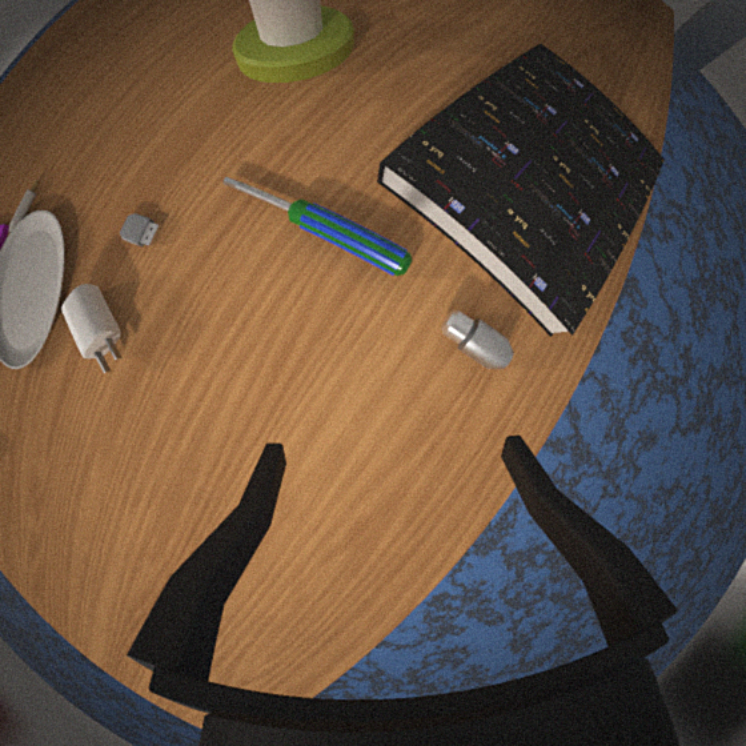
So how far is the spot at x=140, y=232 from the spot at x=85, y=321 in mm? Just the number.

64

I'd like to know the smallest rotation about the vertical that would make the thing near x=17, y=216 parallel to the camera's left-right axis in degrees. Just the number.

57

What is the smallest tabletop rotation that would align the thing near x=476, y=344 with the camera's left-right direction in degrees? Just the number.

31

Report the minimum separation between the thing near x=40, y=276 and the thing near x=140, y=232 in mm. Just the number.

55

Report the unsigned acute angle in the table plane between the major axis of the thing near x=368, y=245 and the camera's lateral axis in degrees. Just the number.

29

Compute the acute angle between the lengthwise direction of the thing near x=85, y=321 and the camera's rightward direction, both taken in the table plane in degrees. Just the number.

52

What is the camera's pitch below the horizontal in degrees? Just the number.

86

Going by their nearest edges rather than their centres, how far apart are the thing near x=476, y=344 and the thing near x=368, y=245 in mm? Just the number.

31

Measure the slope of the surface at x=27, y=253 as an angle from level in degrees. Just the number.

0

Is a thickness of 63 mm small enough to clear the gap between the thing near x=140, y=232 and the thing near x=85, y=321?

nope

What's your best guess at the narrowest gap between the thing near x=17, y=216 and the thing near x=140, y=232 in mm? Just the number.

146

